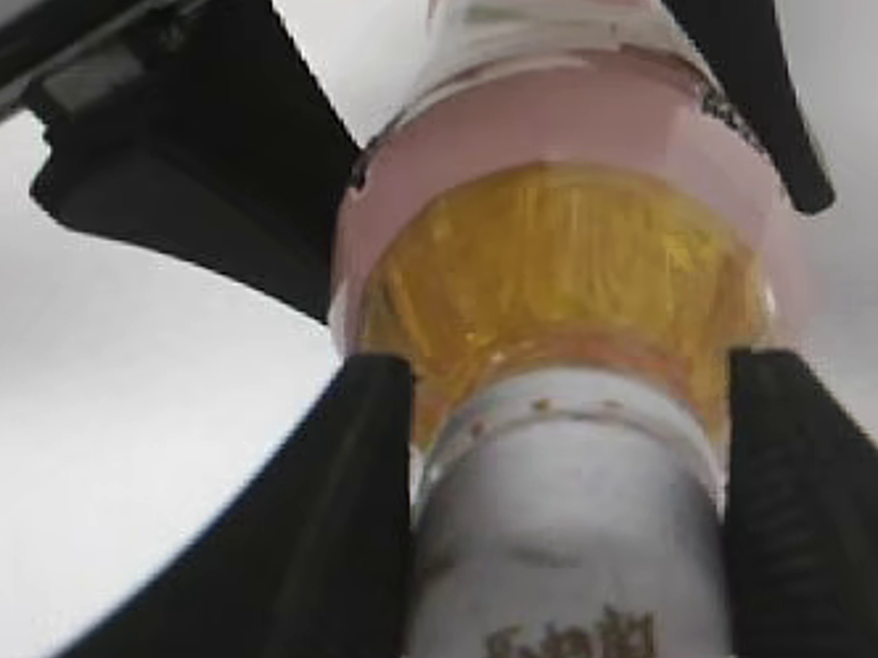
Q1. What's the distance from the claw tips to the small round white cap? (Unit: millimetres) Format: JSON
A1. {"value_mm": 21}

